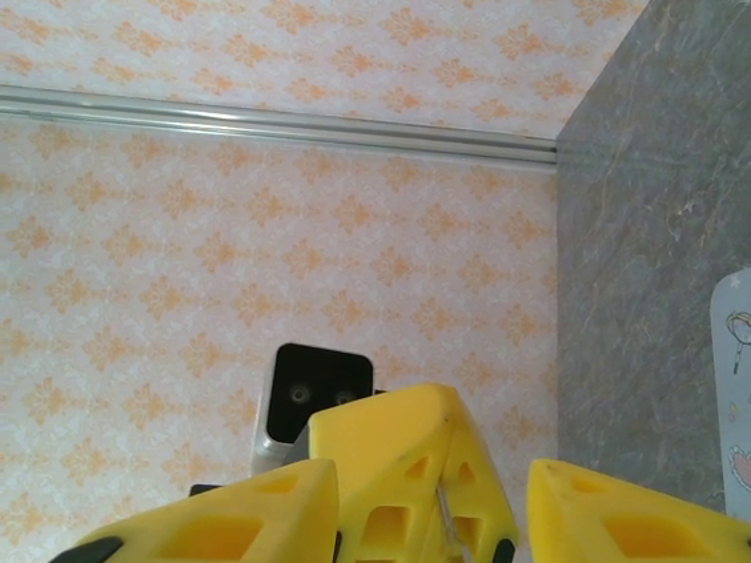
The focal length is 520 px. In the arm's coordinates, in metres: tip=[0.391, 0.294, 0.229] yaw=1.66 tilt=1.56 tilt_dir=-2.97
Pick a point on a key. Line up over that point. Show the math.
Key: pixel (444, 513)
Spot straight below the gripper: right of the picture
Error right in the picture ≈ -0.022 m
Error up in the picture ≈ 0.010 m
Picture right, in the arm's axes = (cos(yaw), sin(yaw)) = (cos(1.66), sin(1.66)) = (-0.089, 0.996)
Picture up, in the arm's axes = (-sin(yaw), cos(yaw)) = (-0.996, -0.089)
Move = error right · picture right + error up · picture up = -0.022 · (-0.089, 0.996) + 0.010 · (-0.996, -0.089) = (-0.008, -0.023) m
Target = tip + move = (0.391, 0.294) + (-0.008, -0.023) = (0.383, 0.271) m
Length of the move = √((-0.008)² + (-0.023)²) = 0.024 m
Lined up before moving (within 0.02 m)? 0.024 ≥ 0.02, so no
